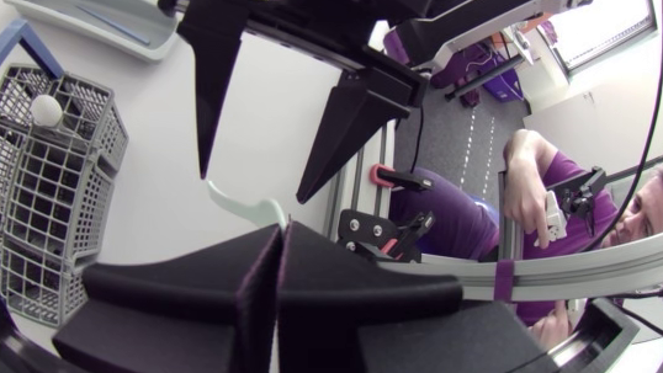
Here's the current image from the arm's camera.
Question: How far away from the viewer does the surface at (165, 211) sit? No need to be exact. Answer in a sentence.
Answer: The scene depth at the surface at (165, 211) is 11 inches.

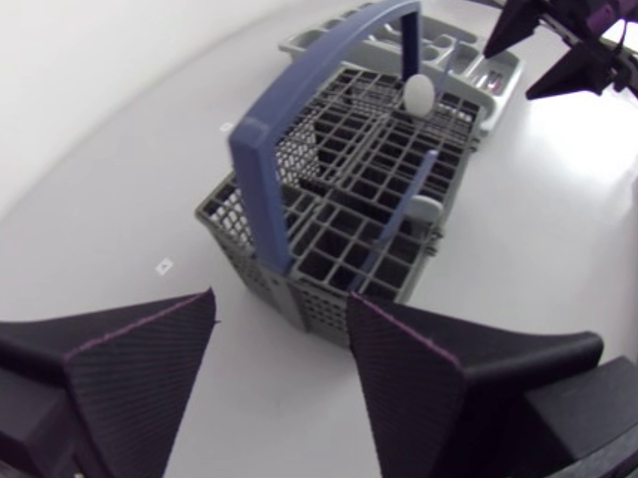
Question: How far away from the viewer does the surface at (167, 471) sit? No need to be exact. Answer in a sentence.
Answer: The scene depth at the surface at (167, 471) is 9 inches.

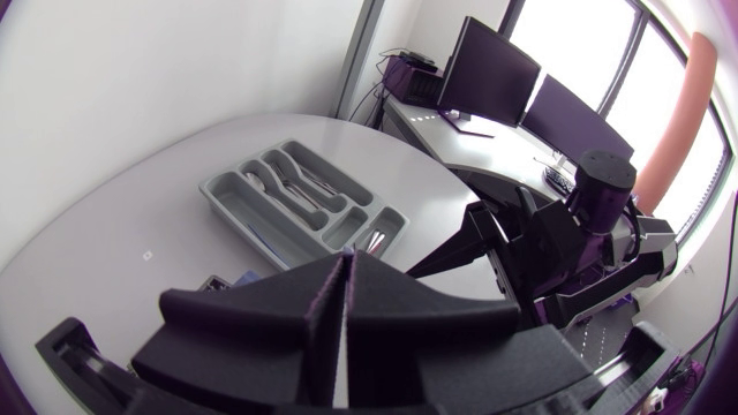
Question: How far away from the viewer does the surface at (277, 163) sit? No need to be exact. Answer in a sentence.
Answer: The scene depth at the surface at (277, 163) is 24 inches.

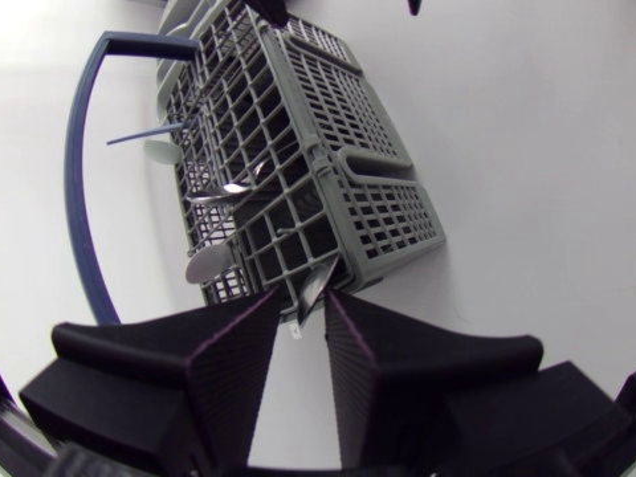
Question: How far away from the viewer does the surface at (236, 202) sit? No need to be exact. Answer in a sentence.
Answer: The scene depth at the surface at (236, 202) is 6 inches.

